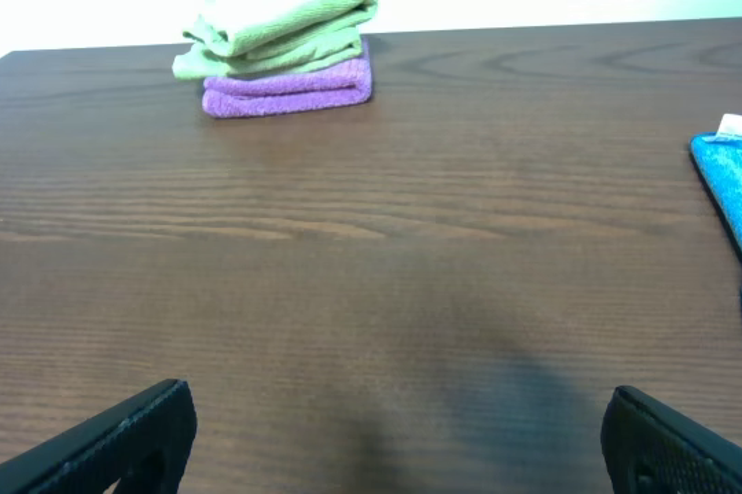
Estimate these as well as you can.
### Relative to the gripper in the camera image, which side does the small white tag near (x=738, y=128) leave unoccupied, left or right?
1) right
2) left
2

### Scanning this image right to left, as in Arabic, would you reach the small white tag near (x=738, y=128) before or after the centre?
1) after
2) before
2

